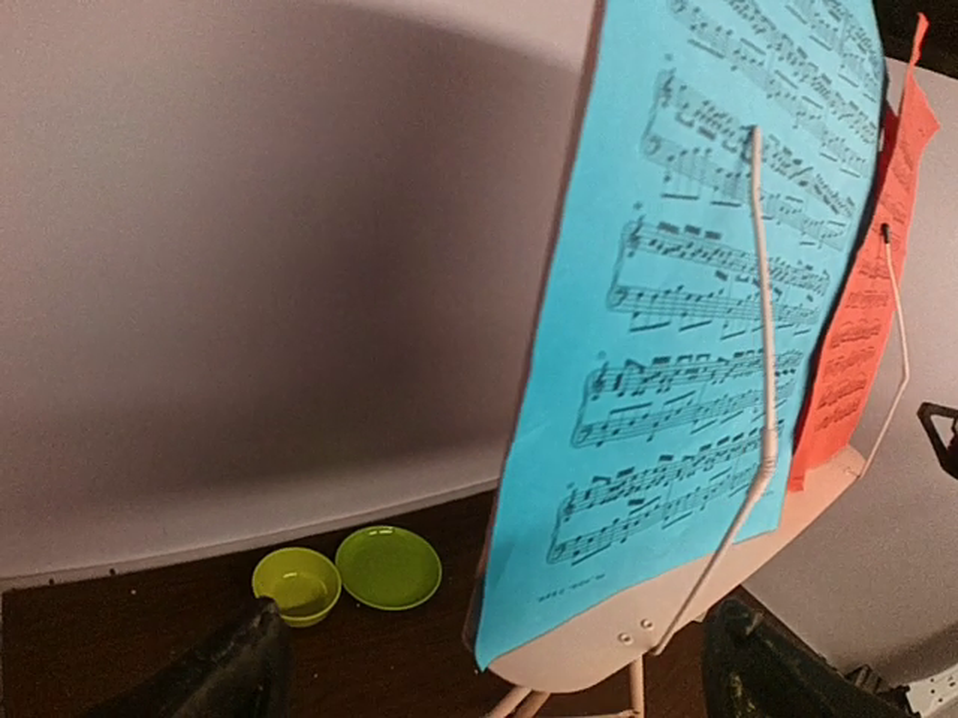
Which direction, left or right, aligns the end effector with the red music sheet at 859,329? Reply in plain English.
To center on the red music sheet at 859,329, the arm must translate right.

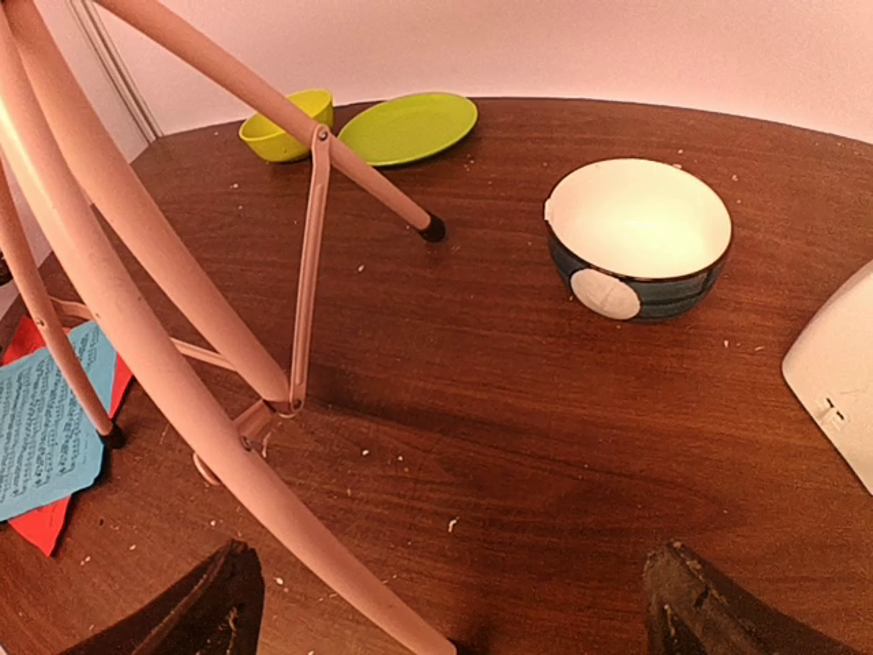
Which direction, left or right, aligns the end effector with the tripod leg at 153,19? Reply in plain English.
To center on the tripod leg at 153,19, the arm must translate left.

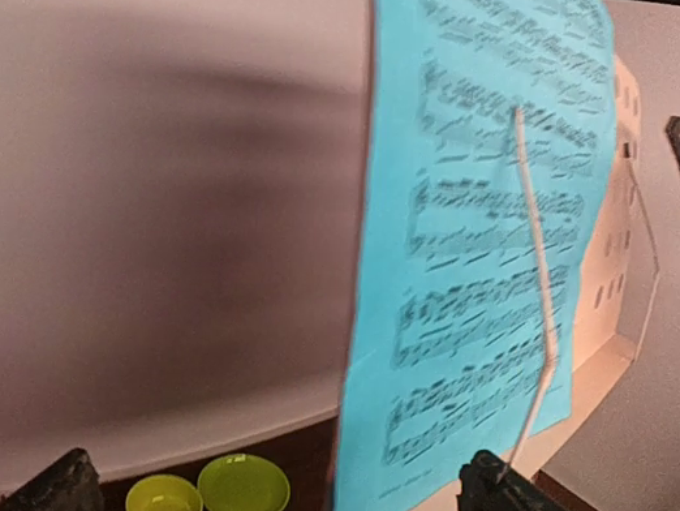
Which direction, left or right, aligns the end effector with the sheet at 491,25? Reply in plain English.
To center on the sheet at 491,25, the arm must translate right.

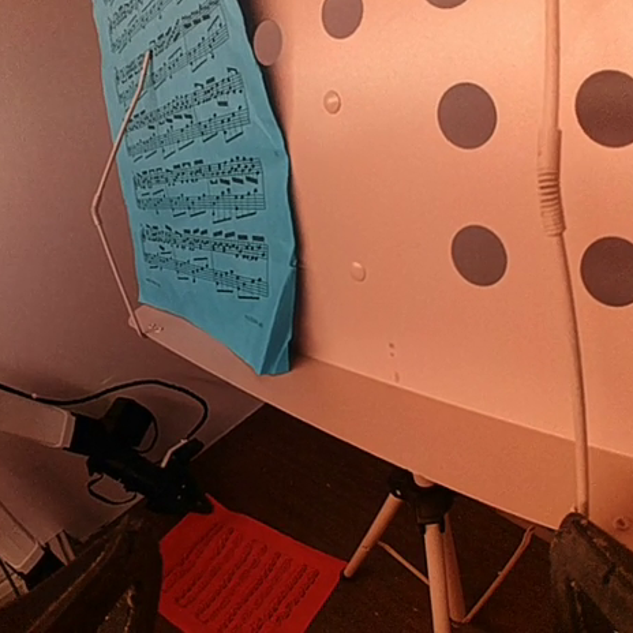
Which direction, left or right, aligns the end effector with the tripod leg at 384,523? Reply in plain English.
To center on the tripod leg at 384,523, the arm must translate right.

